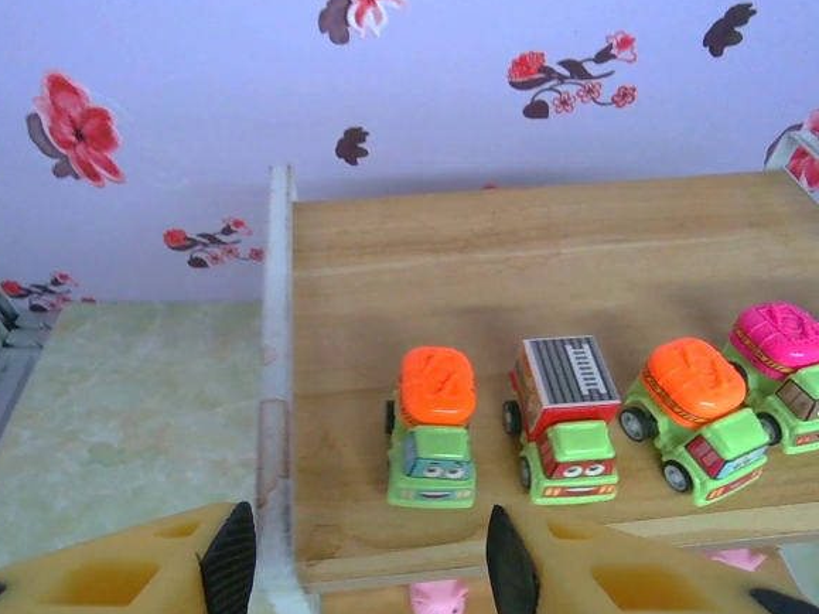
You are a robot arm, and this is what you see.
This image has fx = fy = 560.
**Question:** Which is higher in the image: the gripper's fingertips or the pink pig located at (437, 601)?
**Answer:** The gripper's fingertips

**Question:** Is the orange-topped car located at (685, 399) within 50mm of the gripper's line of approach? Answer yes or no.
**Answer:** No

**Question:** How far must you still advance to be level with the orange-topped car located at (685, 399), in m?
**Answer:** 0.082m

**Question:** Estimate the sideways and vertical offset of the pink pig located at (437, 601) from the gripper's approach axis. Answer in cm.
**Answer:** 3.7cm to the right, 21.6cm down

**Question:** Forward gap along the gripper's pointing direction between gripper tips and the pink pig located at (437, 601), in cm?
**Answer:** 12.6cm

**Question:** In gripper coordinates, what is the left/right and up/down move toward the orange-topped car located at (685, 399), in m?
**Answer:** 0.104m to the right, 0.040m down

